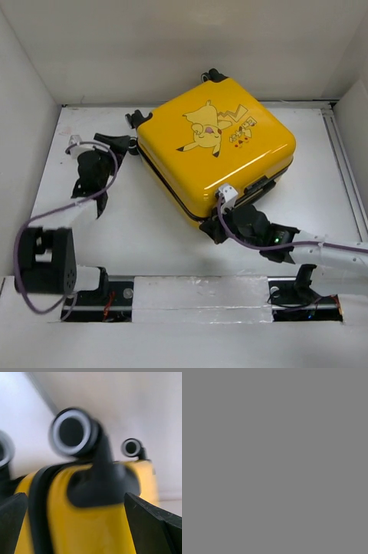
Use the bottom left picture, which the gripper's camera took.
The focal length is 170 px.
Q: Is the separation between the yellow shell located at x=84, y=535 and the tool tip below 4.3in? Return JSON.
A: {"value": true}
